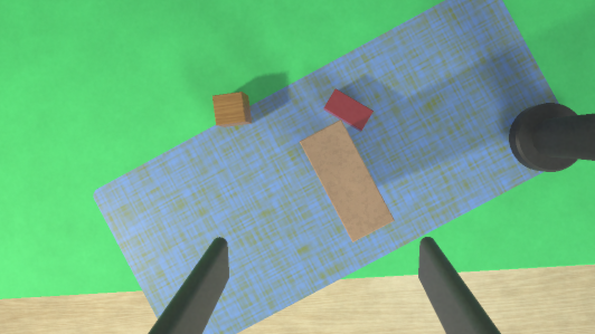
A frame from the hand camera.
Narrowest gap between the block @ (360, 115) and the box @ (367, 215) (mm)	18
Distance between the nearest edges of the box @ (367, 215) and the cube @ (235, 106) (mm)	89
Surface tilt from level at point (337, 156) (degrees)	0
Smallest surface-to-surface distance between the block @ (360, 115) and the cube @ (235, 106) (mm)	100
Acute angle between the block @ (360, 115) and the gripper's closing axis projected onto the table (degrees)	31
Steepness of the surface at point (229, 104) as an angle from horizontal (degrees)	0
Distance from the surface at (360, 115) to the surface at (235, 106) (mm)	160
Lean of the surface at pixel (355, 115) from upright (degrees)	90
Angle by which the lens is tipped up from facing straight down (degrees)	6
